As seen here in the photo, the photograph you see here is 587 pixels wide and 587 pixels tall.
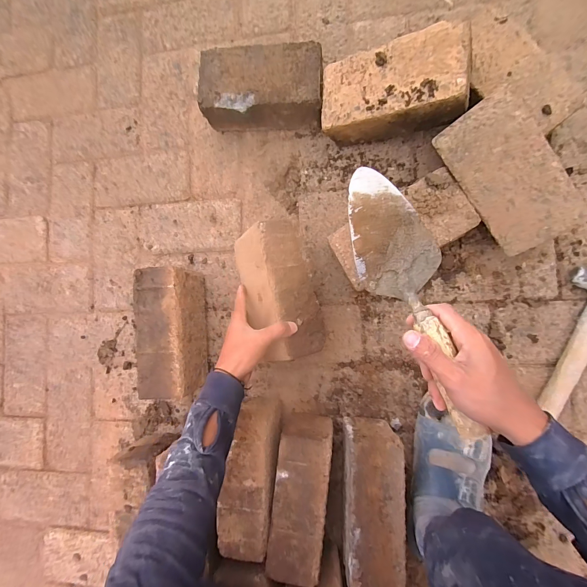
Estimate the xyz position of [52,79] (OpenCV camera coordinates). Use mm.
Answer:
(-533, -474, 675)

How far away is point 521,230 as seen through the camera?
1.426 feet

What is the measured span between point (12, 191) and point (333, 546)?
0.973m

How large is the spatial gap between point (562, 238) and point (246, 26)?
0.711 meters

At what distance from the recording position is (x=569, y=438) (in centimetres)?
25.2

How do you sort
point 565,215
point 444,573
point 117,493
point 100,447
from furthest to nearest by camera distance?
point 100,447
point 117,493
point 565,215
point 444,573

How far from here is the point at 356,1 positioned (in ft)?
1.895

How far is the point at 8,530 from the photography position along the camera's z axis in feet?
2.099

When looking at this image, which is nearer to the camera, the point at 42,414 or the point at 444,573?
the point at 444,573

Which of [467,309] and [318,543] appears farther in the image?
[467,309]

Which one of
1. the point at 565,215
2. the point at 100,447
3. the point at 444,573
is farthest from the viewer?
the point at 100,447

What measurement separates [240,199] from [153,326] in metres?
0.285

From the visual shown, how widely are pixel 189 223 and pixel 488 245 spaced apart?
54.8 centimetres

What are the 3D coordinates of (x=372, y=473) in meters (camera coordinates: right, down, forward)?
(0.108, 0.248, 0.421)

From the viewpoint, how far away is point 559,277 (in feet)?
1.666

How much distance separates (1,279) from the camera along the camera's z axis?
671 millimetres

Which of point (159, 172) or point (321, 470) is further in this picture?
point (159, 172)

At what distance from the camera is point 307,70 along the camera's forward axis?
1.635 feet

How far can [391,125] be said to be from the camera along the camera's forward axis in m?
0.484

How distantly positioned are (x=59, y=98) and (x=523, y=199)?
918 mm

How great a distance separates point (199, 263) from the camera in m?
0.595

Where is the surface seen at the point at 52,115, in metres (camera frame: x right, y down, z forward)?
(-0.533, -0.393, 0.675)

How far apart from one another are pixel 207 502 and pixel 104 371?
0.425 metres
